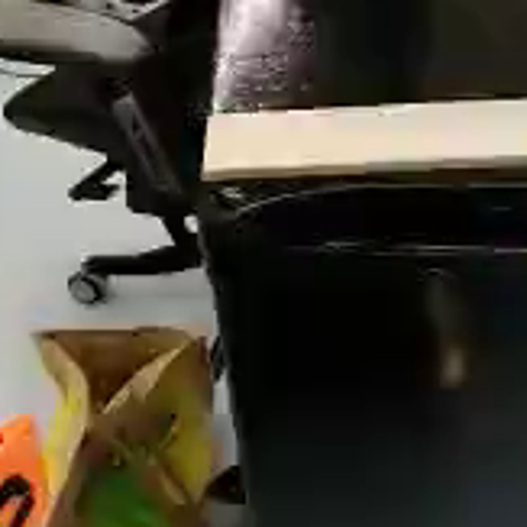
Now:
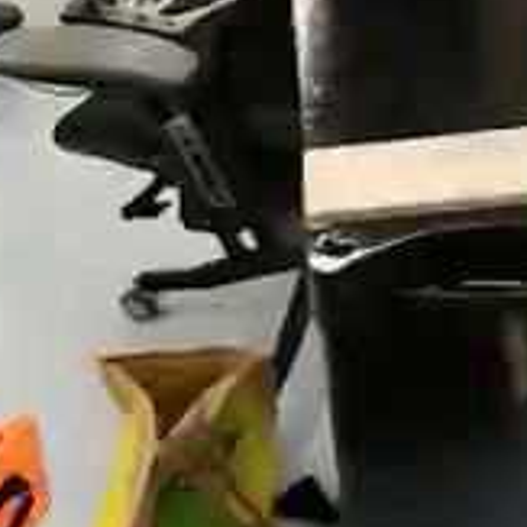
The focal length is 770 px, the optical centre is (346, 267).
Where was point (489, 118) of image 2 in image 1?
[400, 93]
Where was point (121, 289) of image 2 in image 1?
[68, 271]
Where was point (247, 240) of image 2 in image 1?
[191, 226]
